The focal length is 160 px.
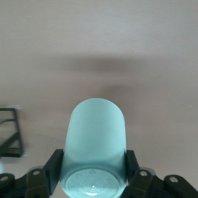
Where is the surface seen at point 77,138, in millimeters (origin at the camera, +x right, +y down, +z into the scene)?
(-19, 34, 141)

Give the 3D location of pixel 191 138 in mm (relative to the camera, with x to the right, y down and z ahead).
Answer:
(228, 98, 378)

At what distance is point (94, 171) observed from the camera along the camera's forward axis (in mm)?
118

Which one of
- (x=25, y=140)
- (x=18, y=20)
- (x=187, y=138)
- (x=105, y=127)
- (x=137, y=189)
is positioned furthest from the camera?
(x=25, y=140)

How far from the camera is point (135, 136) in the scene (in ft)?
1.267

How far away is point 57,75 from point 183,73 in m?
0.270

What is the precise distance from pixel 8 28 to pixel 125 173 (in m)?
0.349

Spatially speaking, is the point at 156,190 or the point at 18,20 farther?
the point at 18,20

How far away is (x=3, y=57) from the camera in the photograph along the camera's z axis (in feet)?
1.137

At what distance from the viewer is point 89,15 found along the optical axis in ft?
1.014

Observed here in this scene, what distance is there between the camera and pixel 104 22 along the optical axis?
1.019ft

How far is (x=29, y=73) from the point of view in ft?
1.161

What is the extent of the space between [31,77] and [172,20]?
0.314 metres

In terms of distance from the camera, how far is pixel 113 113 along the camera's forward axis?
0.175m

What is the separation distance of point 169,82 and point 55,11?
0.274 meters

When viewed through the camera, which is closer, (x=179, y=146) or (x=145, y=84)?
(x=145, y=84)

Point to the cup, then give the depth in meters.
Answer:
(94, 132), 0.143 meters

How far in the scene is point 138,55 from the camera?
326mm
